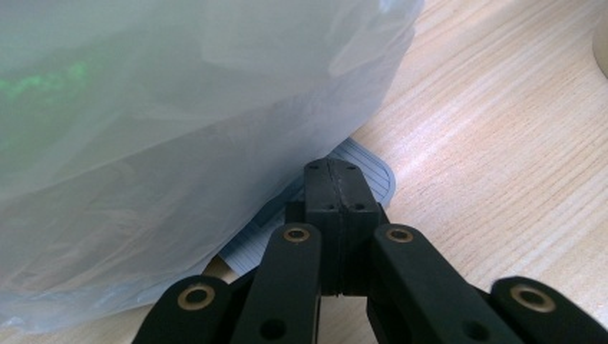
| depth to the bag at <179, 128> | 5.4 centimeters |
| the surface at <393, 165> depth beyond the surface at <516, 241> | 2.8 centimeters |
| depth at the surface at <339, 185> | 8.9 centimeters |
| the surface at <257, 287> depth value | 5.5 centimeters |
| camera range to the surface at <390, 316> | 6.6 centimeters |
| more remote of the surface at <538, 121> and the surface at <539, 275> | the surface at <538, 121> |
